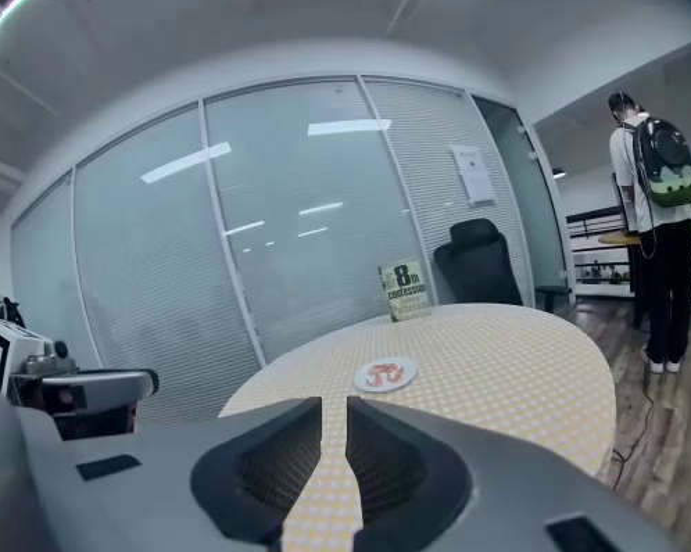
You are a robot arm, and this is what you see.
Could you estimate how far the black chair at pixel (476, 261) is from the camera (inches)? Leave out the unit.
47.1
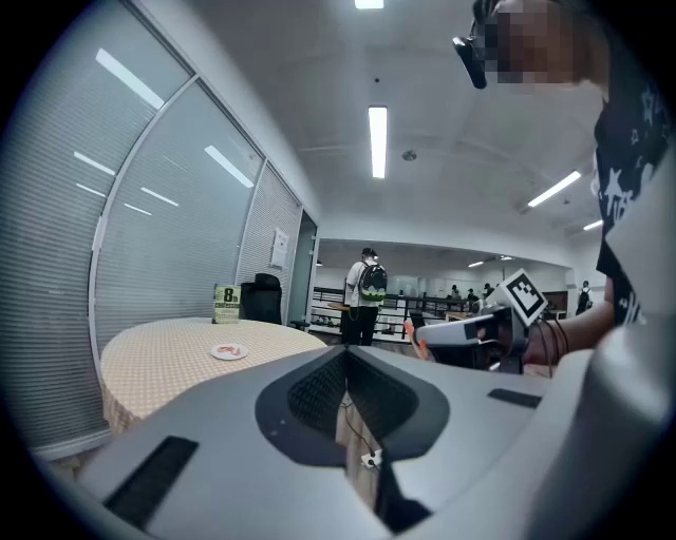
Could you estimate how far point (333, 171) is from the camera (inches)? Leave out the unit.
111.6
